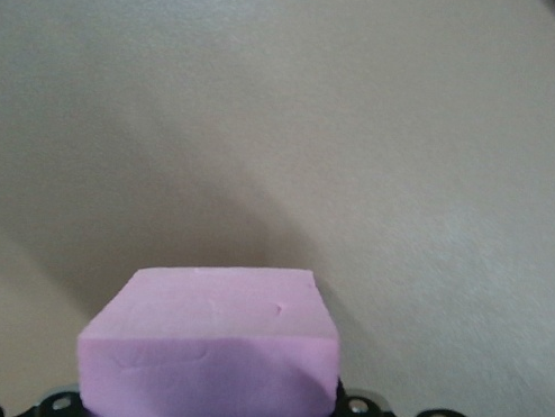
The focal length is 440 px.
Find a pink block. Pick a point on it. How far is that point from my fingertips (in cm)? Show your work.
Where the fingertips would meet: at (222, 375), depth ≈ 16.4 cm
Pink block: at (209, 363), depth ≈ 10.6 cm
Forward = object depth − fingertip depth = 10.6 − 16.4 = -5.8 cm
Right of the fingertips ≈ 0.1 cm
Down from the fingertips ≈ -2.5 cm
Distance = √(forward² + right² + down²) = √((-5.8)² + 0.1² + (-2.5)²) = 6.3 cm
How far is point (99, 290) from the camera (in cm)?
19.5
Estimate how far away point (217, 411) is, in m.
0.109
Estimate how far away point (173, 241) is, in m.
0.188
